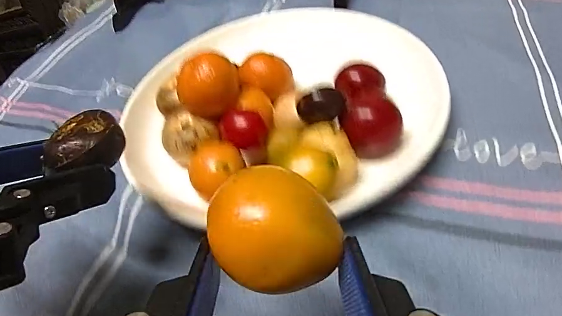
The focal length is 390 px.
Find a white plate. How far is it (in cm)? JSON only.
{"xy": [319, 40], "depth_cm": 35.7}
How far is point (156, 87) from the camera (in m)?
0.335
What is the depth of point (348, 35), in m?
0.344
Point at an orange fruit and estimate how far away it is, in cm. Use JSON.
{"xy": [274, 233], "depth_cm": 9.8}
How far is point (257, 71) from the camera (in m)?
0.293
